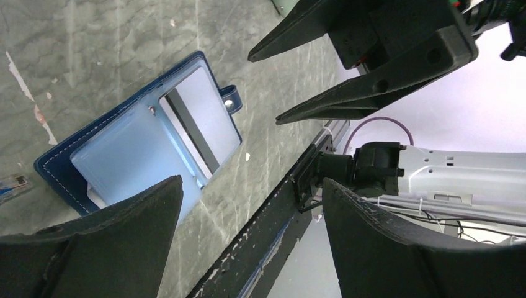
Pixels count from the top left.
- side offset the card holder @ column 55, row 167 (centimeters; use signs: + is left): +10.7
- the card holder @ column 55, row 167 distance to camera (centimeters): 14.5
